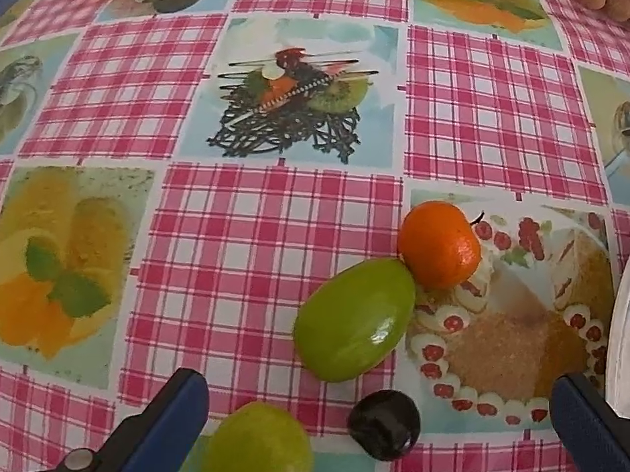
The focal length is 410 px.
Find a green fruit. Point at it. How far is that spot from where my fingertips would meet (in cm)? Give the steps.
Where the fingertips would meet: pixel (374, 358), depth ≈ 13.1 cm
Green fruit: pixel (355, 319), depth ≈ 14.3 cm
Forward = object depth - fingertip depth = 14.3 - 13.1 = 1.2 cm
Right of the fingertips ≈ -0.7 cm
Down from the fingertips ≈ -1.1 cm
Distance = sqrt(forward^2 + right^2 + down^2) = sqrt(1.2^2 + (-0.7)^2 + (-1.1)^2) = 1.8 cm
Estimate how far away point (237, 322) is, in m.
0.168
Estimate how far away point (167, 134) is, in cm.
19.8
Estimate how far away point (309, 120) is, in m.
0.210
